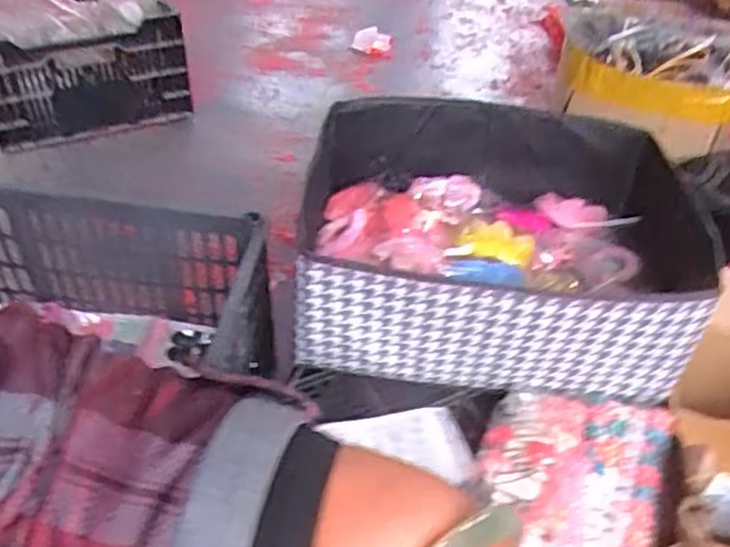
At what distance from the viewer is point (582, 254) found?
33.88 inches

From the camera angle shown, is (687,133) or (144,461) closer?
(144,461)

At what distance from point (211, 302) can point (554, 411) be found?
19.03 inches

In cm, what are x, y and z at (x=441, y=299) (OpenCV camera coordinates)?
(7.1, 2.4, 65.4)

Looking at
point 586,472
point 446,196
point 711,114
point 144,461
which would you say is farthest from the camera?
point 711,114

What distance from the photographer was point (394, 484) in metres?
0.284

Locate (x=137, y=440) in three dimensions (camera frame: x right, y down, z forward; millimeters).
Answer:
(-96, 71, 295)

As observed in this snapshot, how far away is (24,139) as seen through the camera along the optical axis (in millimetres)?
1475

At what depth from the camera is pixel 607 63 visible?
1.165 meters

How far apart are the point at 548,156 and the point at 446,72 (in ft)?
3.034

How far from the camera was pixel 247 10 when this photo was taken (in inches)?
79.42

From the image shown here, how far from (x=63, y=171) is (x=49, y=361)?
51.96 inches

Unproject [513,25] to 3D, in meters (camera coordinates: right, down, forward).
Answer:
(0.401, -0.670, 1.896)

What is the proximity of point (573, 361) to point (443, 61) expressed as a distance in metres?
1.214

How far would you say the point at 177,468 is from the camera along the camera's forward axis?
11.27 inches

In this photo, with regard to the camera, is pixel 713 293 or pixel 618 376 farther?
pixel 618 376

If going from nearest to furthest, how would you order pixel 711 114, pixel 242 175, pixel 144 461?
pixel 144 461 → pixel 711 114 → pixel 242 175

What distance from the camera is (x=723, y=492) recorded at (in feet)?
2.613

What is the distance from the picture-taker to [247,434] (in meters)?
0.291

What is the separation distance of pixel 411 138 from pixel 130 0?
94.7 centimetres

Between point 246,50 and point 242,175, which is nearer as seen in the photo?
point 242,175

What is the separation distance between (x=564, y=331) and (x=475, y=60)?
124.3 cm

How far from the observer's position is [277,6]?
196.4cm
